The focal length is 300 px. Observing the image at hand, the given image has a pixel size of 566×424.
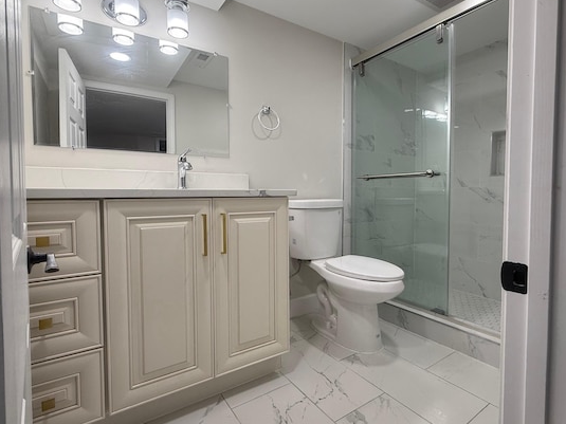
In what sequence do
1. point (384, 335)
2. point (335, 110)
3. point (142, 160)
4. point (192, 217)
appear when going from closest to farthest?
point (192, 217) → point (142, 160) → point (384, 335) → point (335, 110)

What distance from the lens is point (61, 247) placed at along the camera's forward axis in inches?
36.5

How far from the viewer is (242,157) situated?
180cm

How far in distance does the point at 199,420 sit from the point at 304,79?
6.38ft

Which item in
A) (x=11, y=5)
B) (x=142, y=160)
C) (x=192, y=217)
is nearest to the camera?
(x=11, y=5)

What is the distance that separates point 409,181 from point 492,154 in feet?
2.46

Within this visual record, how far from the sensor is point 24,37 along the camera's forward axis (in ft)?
4.18

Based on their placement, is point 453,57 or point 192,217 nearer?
point 192,217

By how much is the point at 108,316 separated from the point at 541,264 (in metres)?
1.15

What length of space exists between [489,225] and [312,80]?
67.2 inches

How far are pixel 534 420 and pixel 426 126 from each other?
1849 millimetres

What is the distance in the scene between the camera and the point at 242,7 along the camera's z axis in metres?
1.74

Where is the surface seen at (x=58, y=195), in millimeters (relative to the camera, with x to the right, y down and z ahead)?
(-661, -51, 901)

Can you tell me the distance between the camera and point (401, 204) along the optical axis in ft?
7.04

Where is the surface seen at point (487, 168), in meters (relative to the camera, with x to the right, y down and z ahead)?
(1.58, -0.34, 2.25)

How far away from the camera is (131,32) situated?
4.85ft

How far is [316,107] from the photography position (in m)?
2.06

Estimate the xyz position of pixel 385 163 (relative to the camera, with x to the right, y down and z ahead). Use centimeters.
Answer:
(76, -36, 216)

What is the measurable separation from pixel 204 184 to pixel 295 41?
1.14 meters

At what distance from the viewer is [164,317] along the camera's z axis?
3.60 feet

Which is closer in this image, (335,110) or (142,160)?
(142,160)

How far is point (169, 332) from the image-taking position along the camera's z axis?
111 centimetres

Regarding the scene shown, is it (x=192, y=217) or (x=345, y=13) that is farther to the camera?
(x=345, y=13)
